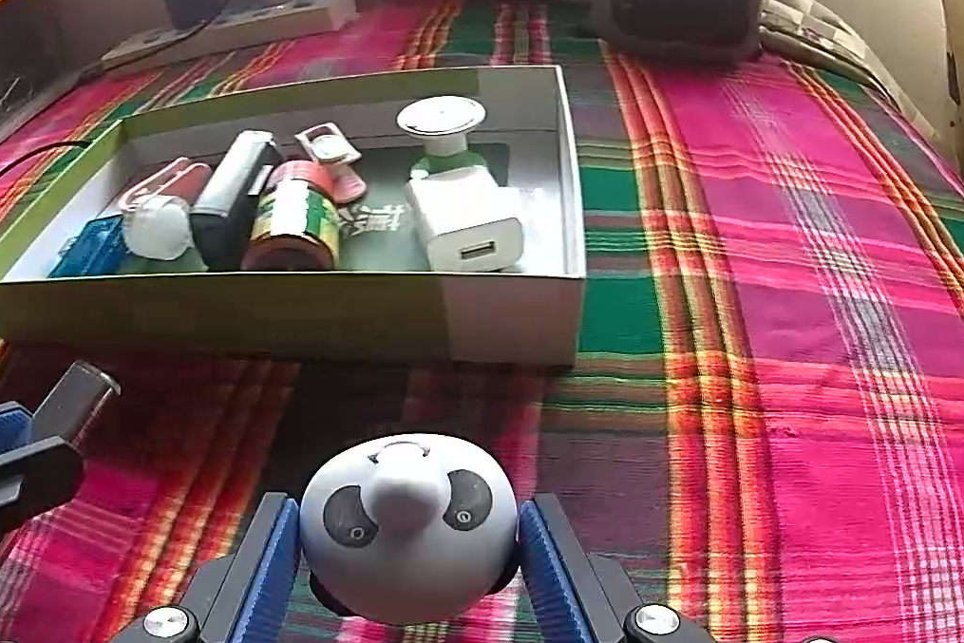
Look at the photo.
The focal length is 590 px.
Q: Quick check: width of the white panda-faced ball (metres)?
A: Roughly 0.043 m.
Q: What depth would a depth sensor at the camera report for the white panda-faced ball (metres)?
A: About 0.108 m.
